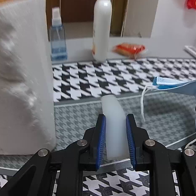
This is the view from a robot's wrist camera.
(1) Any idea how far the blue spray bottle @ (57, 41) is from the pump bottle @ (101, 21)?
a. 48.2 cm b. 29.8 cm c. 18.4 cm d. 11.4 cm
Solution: d
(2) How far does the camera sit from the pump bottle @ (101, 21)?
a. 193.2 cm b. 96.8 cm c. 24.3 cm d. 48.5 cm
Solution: c
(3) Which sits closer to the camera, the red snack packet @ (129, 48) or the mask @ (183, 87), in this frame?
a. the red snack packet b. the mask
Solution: b
